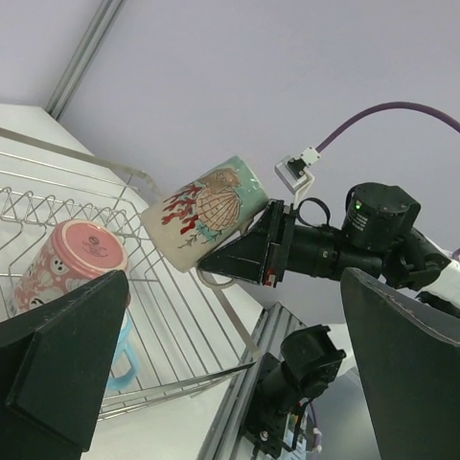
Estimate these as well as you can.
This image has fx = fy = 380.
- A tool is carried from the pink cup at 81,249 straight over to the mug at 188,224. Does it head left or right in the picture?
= right
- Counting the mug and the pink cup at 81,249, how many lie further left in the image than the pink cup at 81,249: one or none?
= none
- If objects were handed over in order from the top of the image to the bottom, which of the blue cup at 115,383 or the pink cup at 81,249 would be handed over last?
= the blue cup
